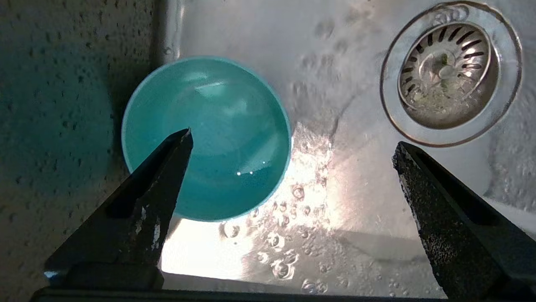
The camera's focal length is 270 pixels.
Would taping a card over the left half of the image leave the round drain strainer at (445, 65) mostly uncovered?
yes
If the round drain strainer at (445, 65) gets towed away from the middle of the image, which side goes first, right or left?
right
